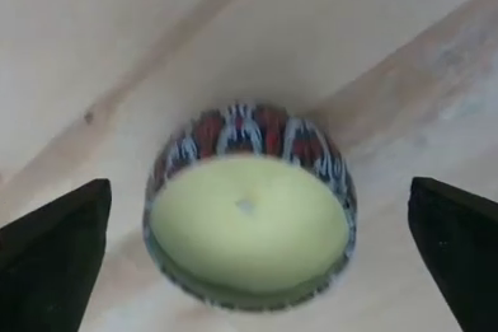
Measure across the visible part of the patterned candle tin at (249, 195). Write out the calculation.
Physical span ≈ 6.7 cm
Opposite edges: (249, 103), (249, 311)
Span in the image = 311 - 103 = 208 px
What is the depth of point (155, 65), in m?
0.14
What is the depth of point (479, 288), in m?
0.08
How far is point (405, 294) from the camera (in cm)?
16.4
